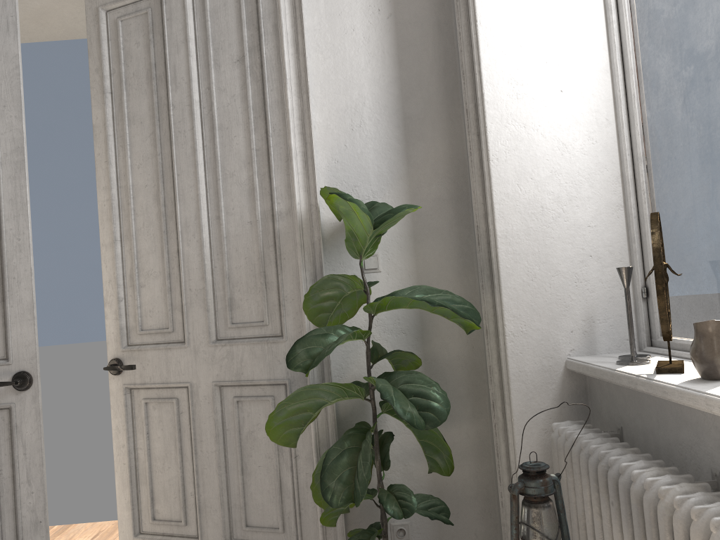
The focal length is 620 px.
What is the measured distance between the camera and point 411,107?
2.55 m

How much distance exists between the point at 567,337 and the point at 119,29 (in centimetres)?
241

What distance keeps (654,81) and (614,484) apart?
1.27m

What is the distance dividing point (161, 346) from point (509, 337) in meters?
1.54

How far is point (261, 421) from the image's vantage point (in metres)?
2.61

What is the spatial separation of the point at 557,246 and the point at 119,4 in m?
2.27

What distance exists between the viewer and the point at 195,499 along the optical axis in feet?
8.95

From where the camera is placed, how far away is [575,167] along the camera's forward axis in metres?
2.18

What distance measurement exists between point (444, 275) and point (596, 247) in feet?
1.99

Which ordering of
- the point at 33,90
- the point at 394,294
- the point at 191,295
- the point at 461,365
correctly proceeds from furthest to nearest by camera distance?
the point at 33,90, the point at 191,295, the point at 461,365, the point at 394,294

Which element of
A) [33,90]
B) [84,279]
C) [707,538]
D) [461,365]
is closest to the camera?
[707,538]

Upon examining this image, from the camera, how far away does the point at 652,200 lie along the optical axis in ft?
6.80

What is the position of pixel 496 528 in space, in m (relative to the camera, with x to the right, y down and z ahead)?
(0.54, 1.01, 2.48)

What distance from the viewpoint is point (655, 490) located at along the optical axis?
4.46 ft

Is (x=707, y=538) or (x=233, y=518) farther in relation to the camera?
(x=233, y=518)

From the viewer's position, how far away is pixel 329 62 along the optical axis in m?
2.56

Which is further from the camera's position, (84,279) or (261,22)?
(84,279)

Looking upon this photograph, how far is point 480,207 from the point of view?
2.26 metres

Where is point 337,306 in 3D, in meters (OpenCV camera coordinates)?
(-0.08, 0.12, 2.36)

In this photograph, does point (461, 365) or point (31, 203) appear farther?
point (31, 203)

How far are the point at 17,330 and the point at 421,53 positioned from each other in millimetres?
1986

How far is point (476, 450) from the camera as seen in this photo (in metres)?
2.50

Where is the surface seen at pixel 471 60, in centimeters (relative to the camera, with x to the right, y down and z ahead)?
(41, -78, 227)
